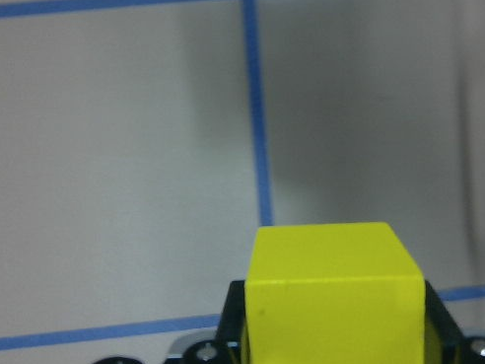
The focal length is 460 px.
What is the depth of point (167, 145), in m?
0.335
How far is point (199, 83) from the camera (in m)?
0.333
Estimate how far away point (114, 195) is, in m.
0.336
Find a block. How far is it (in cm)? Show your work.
Position in the image: (335, 291)
Endpoints: (245, 299), (424, 299)
Size in pixels = 424 - 245 = 179 px
Physical size ≈ 5.1 cm
Distance = focal length × physical size / size in pixels = 460 × 5.1 / 179 = 13.1 cm
